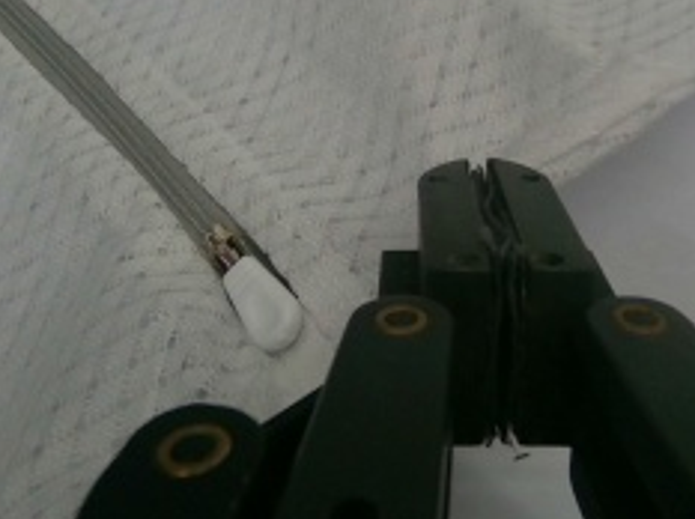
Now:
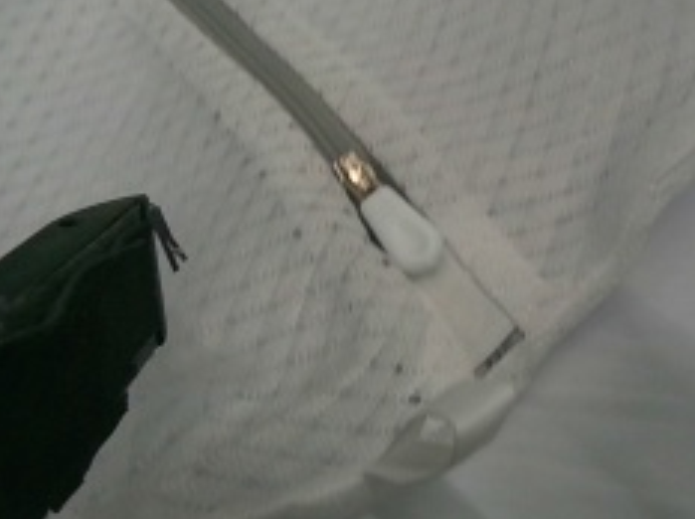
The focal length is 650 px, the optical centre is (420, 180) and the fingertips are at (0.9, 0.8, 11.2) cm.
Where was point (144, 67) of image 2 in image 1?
[7, 142]
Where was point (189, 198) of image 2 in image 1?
[58, 289]
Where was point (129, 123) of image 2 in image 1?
out of view
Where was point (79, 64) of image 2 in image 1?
out of view
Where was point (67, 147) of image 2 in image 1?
out of view
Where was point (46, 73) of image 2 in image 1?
out of view
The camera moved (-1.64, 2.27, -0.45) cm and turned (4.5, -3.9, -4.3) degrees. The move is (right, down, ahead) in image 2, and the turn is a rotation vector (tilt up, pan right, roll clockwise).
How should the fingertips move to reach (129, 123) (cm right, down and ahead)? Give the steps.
In image 1: out of view, so can't triangulate
Estimated depth ≈ 16.0 cm
Right of the camera = (x - centre x) × depth / focal length = (129 - 420) × 16.0 / 650 = -7.2 cm
Down from the camera = (y - centre y) × depth / focal length = (123 - 180) × 16.0 / 650 = -1.4 cm
From the fingertips = (right, down, depth) - fingertips = (-7.2, -1.4, 16.0) - (0.9, 0.8, 11.2) = (-8.1, -2.2, 4.8) cm
Between the fingers? no
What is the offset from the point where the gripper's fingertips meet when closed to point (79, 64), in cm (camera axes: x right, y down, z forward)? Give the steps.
In image 1: out of view, so can't triangulate
Estimated depth ≈ 16.6 cm
Right of the camera = (x - centre x) × depth / focal length = (79 - 420) × 16.6 / 650 = -8.7 cm
Down from the camera = (y - centre y) × depth / focal length = (64 - 180) × 16.6 / 650 = -3.0 cm
From the fingertips = (right, down, depth) - fingertips = (-8.7, -3.0, 16.6) - (0.9, 0.8, 11.2) = (-9.6, -3.8, 5.4) cm
Between the fingers? no
